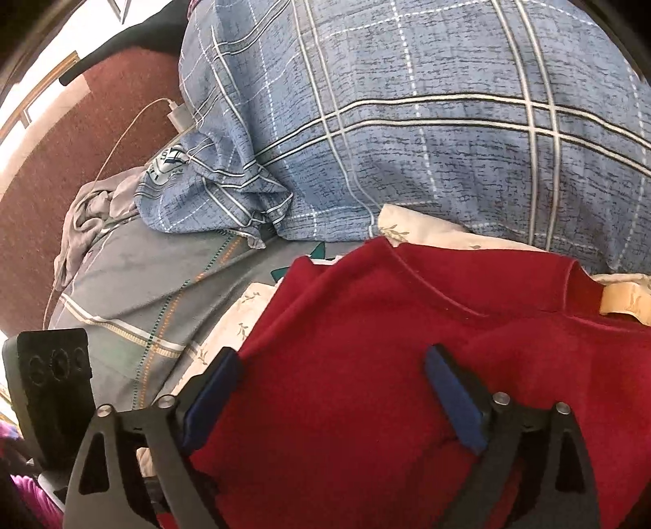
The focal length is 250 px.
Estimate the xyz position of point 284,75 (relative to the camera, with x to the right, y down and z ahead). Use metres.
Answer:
(-0.041, -0.186, 0.173)

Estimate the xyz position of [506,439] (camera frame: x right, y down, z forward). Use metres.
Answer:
(0.051, 0.047, 0.047)

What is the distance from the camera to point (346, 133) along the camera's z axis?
6.45 inches

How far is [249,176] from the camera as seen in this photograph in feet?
0.761

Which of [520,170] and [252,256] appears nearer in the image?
[520,170]

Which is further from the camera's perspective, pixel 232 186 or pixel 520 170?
pixel 232 186

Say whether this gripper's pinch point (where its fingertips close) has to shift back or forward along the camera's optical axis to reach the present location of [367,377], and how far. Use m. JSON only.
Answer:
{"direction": "back", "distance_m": 0.024}

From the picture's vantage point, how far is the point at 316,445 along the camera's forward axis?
0.088 m

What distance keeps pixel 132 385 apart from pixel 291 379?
23.1cm

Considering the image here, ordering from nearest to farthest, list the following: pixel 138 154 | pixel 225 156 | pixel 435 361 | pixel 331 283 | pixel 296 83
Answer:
pixel 435 361
pixel 331 283
pixel 296 83
pixel 225 156
pixel 138 154

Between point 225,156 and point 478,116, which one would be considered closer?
point 478,116

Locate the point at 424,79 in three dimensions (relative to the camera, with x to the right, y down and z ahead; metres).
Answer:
(0.057, -0.117, 0.107)

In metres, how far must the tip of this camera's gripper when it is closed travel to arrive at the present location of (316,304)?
0.023

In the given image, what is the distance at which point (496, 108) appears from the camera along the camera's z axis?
0.088m

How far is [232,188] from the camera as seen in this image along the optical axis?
248mm

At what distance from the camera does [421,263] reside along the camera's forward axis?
0.447 feet

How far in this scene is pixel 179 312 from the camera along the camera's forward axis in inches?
9.25

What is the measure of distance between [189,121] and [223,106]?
238 mm

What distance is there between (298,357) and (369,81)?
17.7cm

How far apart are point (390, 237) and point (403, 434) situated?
134mm

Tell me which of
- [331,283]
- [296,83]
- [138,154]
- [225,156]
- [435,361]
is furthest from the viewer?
[138,154]

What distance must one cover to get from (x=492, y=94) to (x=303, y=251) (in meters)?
0.227

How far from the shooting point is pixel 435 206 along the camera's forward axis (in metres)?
0.155

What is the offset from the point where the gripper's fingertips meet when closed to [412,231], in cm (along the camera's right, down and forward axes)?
(5.9, -6.8, 4.0)

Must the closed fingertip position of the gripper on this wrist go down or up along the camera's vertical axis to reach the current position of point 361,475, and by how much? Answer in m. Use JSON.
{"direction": "down", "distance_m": 0.043}

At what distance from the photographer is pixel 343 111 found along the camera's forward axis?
15.5 centimetres

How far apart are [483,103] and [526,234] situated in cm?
8.4
